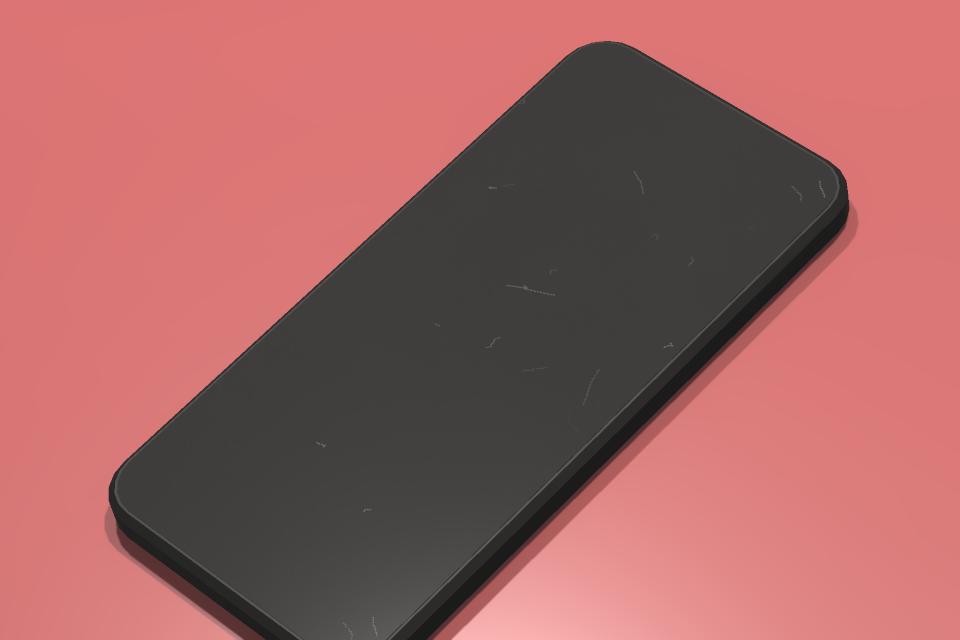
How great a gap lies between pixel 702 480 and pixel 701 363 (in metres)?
0.025

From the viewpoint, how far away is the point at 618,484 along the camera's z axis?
0.660m

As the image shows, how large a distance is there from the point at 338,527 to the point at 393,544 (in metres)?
0.011

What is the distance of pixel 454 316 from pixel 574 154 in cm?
4.4

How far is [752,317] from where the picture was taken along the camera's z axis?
67.9 centimetres

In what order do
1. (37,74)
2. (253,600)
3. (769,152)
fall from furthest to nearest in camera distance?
1. (37,74)
2. (769,152)
3. (253,600)

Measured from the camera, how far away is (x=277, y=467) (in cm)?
66.3

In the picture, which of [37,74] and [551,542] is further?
[37,74]

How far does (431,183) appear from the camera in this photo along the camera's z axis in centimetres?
70.0

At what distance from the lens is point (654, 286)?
26.64 inches

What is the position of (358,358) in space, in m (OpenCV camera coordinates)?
(-0.023, 0.007, 0.676)

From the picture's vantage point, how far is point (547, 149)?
2.300ft

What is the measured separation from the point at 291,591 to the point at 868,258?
13.0 centimetres

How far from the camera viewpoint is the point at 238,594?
2.122 ft

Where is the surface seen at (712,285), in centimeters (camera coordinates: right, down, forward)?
(4.4, -0.6, 67.5)

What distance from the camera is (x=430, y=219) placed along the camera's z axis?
694 millimetres

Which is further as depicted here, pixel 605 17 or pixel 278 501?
pixel 605 17
